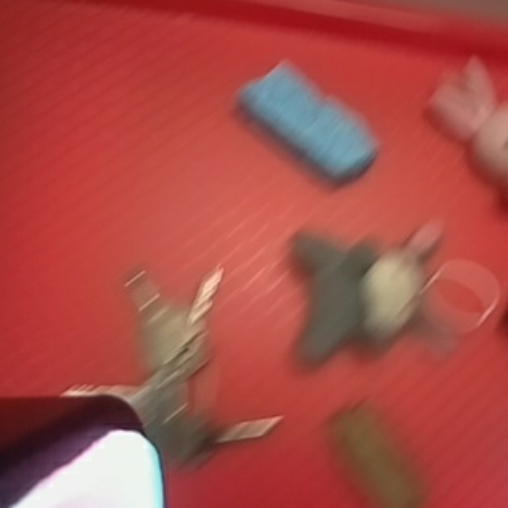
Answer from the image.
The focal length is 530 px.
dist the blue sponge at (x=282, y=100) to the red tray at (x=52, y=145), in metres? ~0.119 metres
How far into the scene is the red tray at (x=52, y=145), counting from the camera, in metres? ~0.265 metres
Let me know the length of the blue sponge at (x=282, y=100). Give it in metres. ~0.071 metres
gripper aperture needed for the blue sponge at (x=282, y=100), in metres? ~0.031 metres
